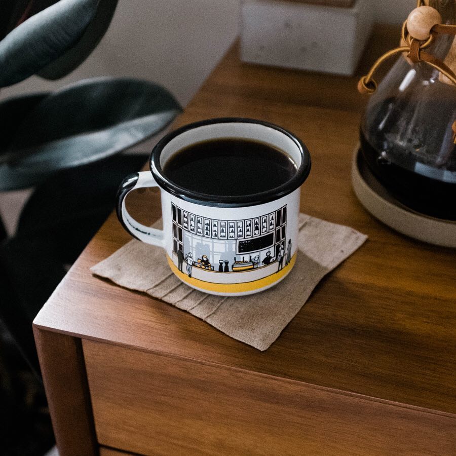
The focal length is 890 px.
Is the black mug rim nearer the camera than the spot at (274,114), or is it the reverse? Answer in a sentence. The black mug rim is nearer the lens.
What depth would a depth sensor at the camera report for the black coffee in mug at pixel (230,167)? Answer in a sentence. It's about 0.55 meters away.
the white enamel mug at pixel (223,221) further than 0.3 meters from cam yep
Relative to the camera, is the spot at (349,234) farther off than the wooden bead on strap? yep
How far back from the lens is the linen napkin? Tell me briefly. 0.55 meters.
